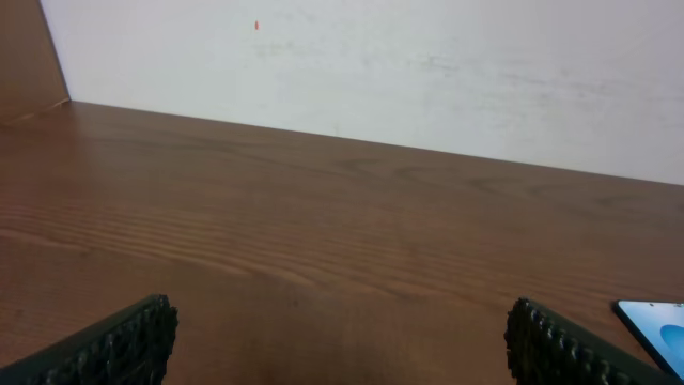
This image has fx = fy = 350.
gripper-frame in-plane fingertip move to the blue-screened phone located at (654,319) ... Right 0.28 meters, down 0.17 meters.
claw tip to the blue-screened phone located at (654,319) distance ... 0.37 meters.
